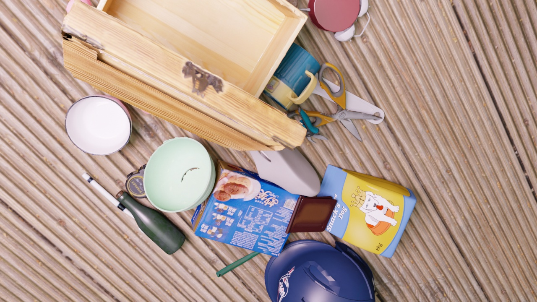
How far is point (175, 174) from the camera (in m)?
0.739
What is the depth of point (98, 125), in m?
0.701
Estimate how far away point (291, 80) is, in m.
0.691
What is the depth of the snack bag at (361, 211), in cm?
89.6
